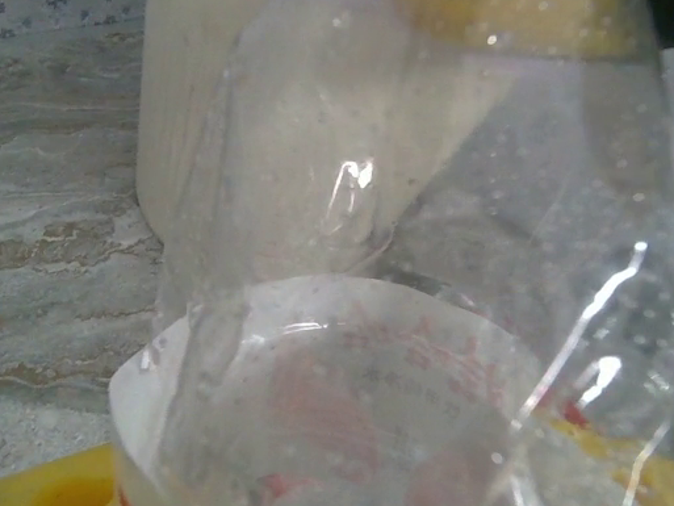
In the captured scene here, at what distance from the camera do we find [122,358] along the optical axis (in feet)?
1.122

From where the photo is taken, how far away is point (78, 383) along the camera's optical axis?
1.055ft

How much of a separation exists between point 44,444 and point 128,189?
21.3 cm

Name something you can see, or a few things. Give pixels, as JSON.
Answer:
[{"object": "red-printed label", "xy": [342, 422]}]

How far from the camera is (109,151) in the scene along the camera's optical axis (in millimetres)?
448

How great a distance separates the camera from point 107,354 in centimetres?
34.0

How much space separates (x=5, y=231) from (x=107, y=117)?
0.156 meters

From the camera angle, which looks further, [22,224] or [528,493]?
[22,224]

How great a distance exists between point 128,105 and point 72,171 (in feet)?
0.349

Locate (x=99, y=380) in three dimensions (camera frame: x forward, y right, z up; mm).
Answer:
(328, -153, -82)

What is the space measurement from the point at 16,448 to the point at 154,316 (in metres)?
0.114

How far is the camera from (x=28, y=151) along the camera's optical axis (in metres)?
0.414

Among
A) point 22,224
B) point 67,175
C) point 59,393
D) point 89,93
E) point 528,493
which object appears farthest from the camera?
point 89,93

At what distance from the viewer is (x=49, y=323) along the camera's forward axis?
1.105ft

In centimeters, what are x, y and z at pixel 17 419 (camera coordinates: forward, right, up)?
(29.6, -18.5, -9.7)

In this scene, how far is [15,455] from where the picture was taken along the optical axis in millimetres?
285

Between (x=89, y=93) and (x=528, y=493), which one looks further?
(x=89, y=93)

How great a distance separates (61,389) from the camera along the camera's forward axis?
0.315m
